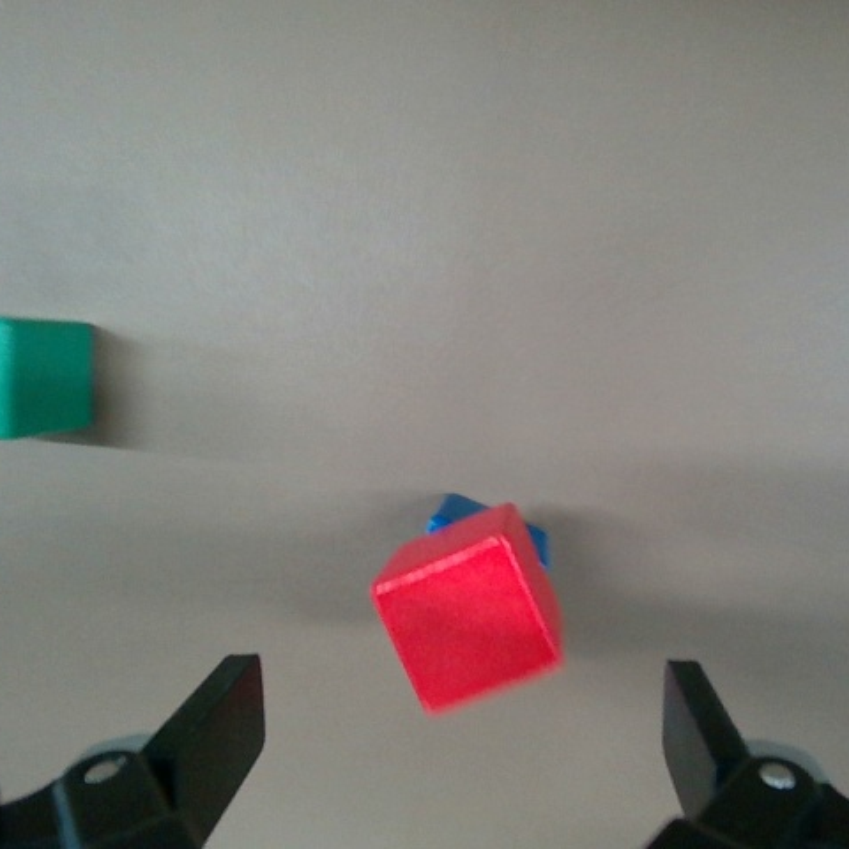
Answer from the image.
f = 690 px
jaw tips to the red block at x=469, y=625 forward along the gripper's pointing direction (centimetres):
5.0
